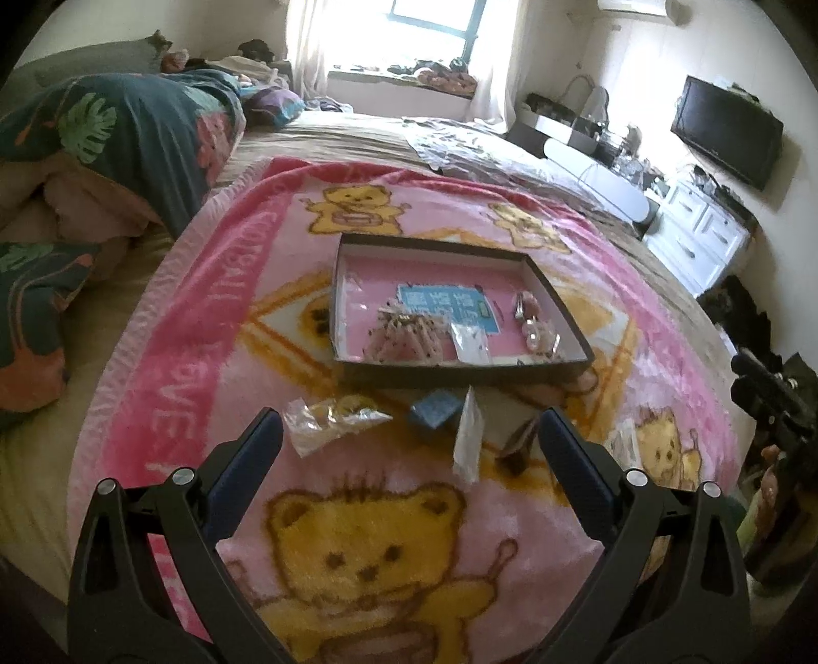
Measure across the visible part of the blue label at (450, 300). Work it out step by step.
True span ~ 13.4 cm
Edges: (398, 285), (495, 314)
Span in pixels = sqrt((495 - 398)**2 + (314 - 285)**2) = 101 px
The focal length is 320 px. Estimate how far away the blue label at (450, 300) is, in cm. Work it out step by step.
Distance = focal length * true span / span in pixels = 320 * 13.4 / 101 = 42.5 cm
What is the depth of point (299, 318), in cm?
34.4
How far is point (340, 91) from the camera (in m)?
2.10
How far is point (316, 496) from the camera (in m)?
0.21
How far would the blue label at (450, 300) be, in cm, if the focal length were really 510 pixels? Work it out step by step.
Distance = focal length * true span / span in pixels = 510 * 13.4 / 101 = 67.7 cm
